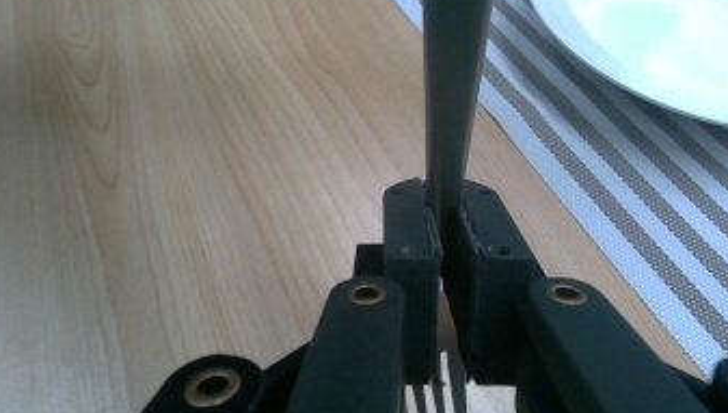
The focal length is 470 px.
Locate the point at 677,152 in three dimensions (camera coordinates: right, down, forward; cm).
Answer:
(16.9, -2.9, 24.1)

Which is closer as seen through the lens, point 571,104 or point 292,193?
point 292,193

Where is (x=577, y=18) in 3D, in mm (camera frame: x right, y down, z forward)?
(129, -114, 272)

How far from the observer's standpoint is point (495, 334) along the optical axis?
3.07 inches

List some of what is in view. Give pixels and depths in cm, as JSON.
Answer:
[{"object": "white plate", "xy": [694, 31], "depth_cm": 28.4}, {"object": "striped mat", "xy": [716, 215], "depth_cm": 21.9}]

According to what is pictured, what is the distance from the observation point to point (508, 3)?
1.034 ft

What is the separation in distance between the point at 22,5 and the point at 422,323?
377 millimetres

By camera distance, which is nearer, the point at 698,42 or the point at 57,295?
the point at 57,295

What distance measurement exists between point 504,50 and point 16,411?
0.30 m

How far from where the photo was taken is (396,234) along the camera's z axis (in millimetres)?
84

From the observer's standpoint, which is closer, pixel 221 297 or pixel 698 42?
pixel 221 297

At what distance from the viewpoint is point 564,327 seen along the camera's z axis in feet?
0.20

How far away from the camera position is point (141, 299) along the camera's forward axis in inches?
8.15

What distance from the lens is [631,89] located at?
0.707 feet

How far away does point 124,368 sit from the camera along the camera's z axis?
19.1 centimetres

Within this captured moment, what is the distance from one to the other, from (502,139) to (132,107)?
0.676 ft

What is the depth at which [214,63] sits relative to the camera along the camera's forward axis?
28.8cm

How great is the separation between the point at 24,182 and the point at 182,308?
11.4 centimetres
